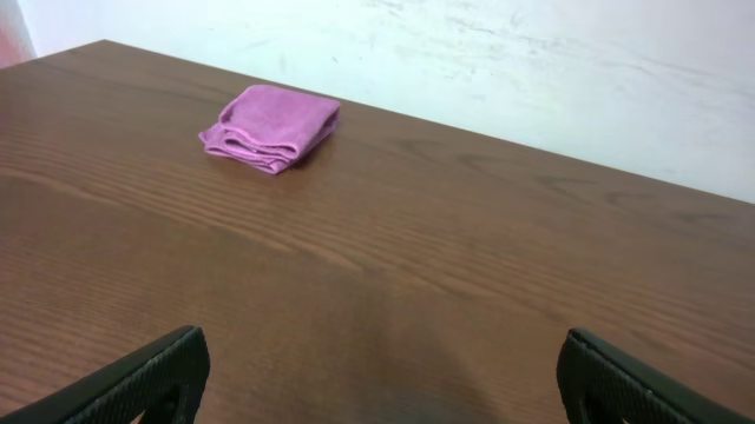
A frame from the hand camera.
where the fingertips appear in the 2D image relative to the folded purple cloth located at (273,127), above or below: Below.
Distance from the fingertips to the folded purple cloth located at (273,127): 381 mm.
